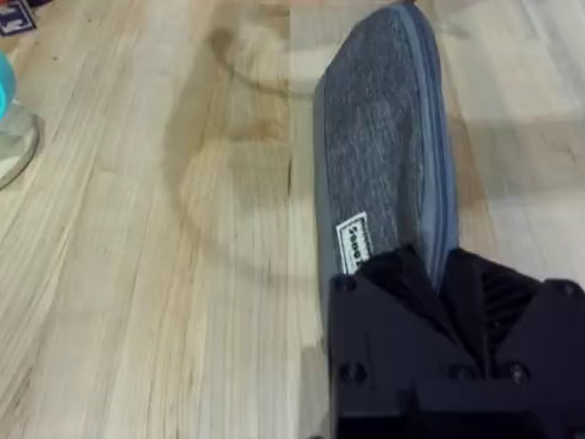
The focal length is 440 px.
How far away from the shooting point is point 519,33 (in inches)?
15.54

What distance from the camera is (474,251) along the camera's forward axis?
0.916 feet

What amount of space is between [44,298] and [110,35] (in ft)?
0.789

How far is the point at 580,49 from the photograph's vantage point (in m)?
0.383

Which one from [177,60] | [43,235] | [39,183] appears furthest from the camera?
[177,60]

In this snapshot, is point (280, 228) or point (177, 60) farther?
point (177, 60)

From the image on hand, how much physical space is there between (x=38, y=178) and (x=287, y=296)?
7.56 inches

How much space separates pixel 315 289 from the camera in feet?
0.878

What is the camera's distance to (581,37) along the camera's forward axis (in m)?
0.392

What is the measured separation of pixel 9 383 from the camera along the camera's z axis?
244 millimetres

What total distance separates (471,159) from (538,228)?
68 millimetres

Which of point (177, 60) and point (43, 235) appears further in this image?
point (177, 60)

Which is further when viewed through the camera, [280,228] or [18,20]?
[18,20]

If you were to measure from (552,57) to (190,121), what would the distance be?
1.031 feet

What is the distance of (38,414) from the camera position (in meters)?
0.235

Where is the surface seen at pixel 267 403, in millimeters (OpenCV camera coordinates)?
(-13, 97, 235)

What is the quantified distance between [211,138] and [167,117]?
41mm

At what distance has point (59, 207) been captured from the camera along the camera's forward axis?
30.2 cm

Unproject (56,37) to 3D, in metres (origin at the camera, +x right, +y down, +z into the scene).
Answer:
(-0.201, -0.156, 0.396)

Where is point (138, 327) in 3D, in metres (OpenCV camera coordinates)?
(-0.087, 0.061, 0.258)

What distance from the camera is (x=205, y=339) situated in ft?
0.832

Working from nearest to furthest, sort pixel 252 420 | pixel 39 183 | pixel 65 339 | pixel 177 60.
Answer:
pixel 252 420 < pixel 65 339 < pixel 39 183 < pixel 177 60

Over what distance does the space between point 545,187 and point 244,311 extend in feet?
0.740
